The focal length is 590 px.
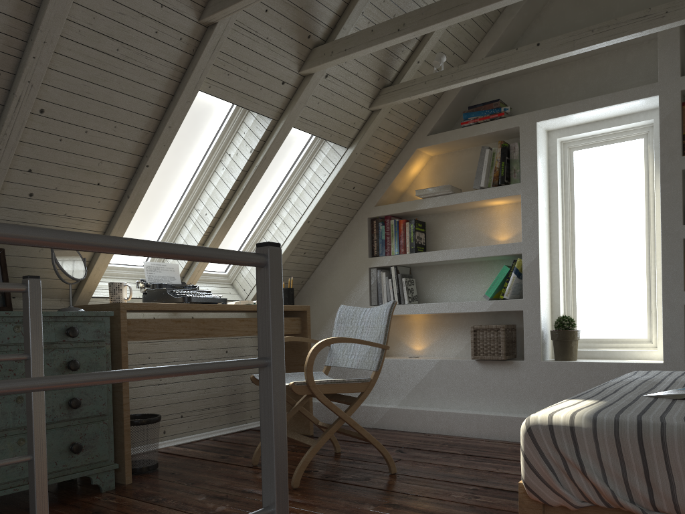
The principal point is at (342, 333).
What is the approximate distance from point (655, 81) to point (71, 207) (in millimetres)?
2972

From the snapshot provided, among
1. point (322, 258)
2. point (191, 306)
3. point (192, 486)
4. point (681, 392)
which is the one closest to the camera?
point (681, 392)

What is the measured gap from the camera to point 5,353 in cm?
217

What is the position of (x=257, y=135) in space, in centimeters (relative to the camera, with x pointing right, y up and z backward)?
(-42, 99, -295)

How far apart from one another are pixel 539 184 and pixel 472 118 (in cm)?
58

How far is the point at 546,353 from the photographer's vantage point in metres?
3.35

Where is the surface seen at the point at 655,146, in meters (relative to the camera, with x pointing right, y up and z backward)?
(1.64, 0.98, -3.09)

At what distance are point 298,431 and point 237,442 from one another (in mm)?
409

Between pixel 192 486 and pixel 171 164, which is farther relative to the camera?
pixel 171 164

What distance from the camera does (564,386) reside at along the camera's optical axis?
3201 millimetres

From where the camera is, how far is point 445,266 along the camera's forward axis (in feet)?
12.5

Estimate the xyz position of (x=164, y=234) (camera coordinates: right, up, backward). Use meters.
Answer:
(-1.01, 0.56, -3.32)

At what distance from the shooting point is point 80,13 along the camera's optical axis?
6.61ft

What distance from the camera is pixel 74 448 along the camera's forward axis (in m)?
2.35

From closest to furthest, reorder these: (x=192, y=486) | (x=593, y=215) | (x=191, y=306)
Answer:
1. (x=192, y=486)
2. (x=191, y=306)
3. (x=593, y=215)

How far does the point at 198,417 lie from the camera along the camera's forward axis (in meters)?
3.62

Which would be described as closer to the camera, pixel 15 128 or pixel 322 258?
pixel 15 128

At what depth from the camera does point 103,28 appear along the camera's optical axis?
2.09 m

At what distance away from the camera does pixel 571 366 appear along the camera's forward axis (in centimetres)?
318

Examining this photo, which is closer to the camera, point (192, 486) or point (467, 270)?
point (192, 486)

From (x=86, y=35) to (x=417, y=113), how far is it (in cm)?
203

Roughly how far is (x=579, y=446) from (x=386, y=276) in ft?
8.57

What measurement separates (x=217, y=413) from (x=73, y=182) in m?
1.73
